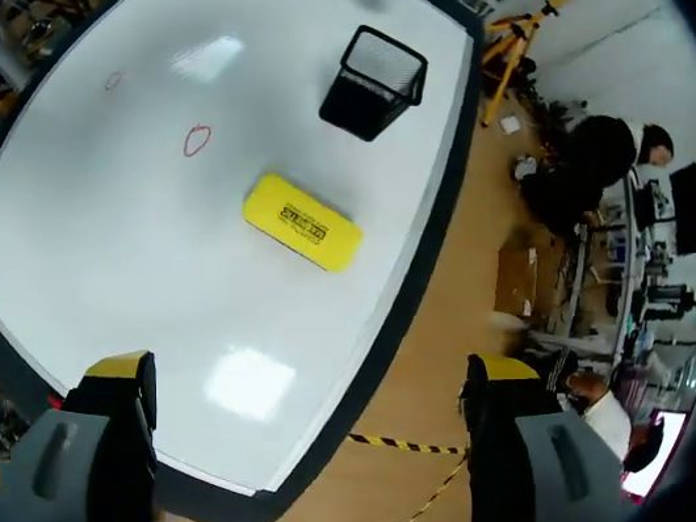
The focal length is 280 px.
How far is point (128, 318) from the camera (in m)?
0.229
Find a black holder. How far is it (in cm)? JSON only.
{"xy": [385, 95], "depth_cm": 21.1}
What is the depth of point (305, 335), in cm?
26.7
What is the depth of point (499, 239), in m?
1.330
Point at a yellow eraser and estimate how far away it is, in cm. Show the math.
Location: (280, 209)
Edge pixels: (252, 192), (352, 255)
Size in pixels = sqrt((352 - 252)**2 + (255 - 192)**2) = 118 px
Actual size ~ 10.9 cm
Depth = focal length * actual size / size in pixels = 280 * 10.9 / 118 = 25.9 cm
